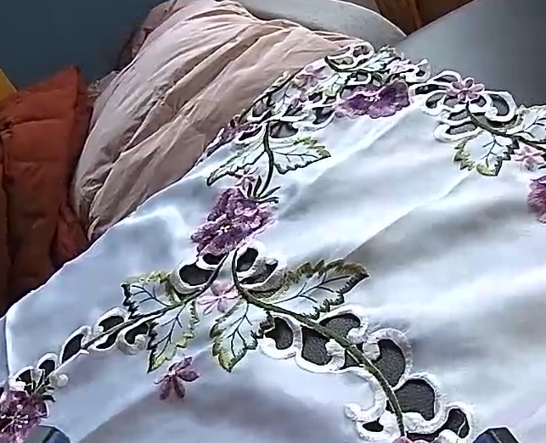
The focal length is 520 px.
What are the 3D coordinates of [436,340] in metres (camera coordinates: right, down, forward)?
(0.077, 0.055, 0.232)

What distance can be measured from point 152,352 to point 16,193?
41.1 cm

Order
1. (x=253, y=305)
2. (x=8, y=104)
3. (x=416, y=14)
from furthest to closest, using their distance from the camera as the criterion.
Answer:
(x=416, y=14) > (x=8, y=104) > (x=253, y=305)

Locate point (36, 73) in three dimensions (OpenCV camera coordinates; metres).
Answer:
(-0.406, -0.267, 0.819)

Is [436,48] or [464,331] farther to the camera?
[436,48]

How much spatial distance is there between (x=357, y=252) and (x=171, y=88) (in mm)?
356

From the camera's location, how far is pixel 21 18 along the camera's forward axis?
788 mm

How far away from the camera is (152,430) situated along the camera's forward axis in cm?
26.7

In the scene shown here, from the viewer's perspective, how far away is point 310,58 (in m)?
0.516

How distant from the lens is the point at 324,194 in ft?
1.125

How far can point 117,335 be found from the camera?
33.4 centimetres

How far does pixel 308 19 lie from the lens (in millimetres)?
610

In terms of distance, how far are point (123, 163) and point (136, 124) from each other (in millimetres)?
50

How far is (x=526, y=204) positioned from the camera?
0.261 m

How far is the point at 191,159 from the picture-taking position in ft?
1.698

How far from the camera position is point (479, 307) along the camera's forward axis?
0.233 m

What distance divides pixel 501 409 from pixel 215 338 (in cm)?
16.5

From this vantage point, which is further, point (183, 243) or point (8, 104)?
point (8, 104)

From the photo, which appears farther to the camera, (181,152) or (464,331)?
(181,152)

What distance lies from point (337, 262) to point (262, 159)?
0.134 metres

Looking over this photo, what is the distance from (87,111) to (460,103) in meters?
0.548

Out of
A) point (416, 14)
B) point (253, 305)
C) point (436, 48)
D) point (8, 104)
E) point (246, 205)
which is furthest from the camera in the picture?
point (416, 14)

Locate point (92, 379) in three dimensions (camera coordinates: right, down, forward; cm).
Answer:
(-11.9, 10.2, 31.7)
